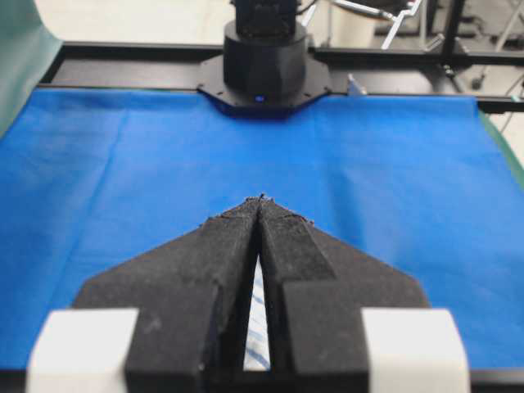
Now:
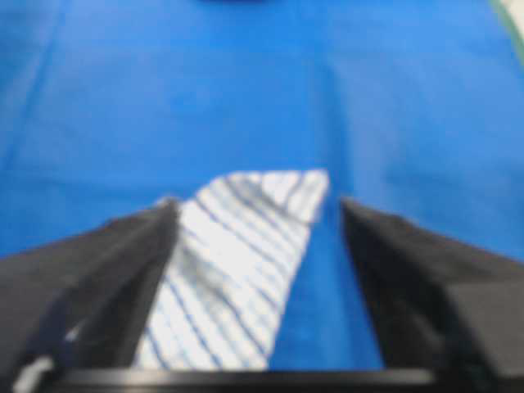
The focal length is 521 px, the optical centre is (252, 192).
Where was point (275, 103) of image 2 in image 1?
[296, 203]
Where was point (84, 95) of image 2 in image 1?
[134, 195]
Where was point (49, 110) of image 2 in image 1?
[104, 206]
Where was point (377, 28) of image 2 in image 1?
[383, 145]
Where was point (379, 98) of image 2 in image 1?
[386, 200]
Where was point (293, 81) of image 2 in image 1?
[311, 186]
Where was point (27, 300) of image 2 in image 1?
on the gripper
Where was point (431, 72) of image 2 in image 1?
[432, 179]
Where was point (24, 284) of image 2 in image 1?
on the gripper
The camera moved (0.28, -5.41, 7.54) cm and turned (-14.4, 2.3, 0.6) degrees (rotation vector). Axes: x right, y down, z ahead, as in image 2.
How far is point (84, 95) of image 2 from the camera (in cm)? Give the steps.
Match in image 1: (134, 195)
Lens distortion: small
Corrected for the turn = (134, 195) rotated by (14.4, -2.3, -0.6) degrees = (107, 62)
Disparity in y = 62 - 95 = -33 px
Pixels from centre = 62 - 192 = -130 px
Depth = (focal length * move down - pixels from centre * move ahead) / disparity = (521 * (-5.41) - (-130) * 7.54) / (-33) = (-2818.61 - (-980.2)) / (-33) = -1838.41 / (-33) = 55.7 cm
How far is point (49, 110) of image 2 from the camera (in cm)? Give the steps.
Match in image 1: (104, 206)
Lens distortion: small
Corrected for the turn = (104, 206) rotated by (14.4, -2.3, -0.6) degrees = (76, 74)
Disparity in y = 74 - 110 = -36 px
Pixels from centre = 74 - 192 = -118 px
Depth = (focal length * move down - pixels from centre * move ahead) / disparity = (521 * (-5.41) - (-118) * 7.54) / (-36) = (-2818.61 - (-889.72)) / (-36) = -1928.89 / (-36) = 53.6 cm
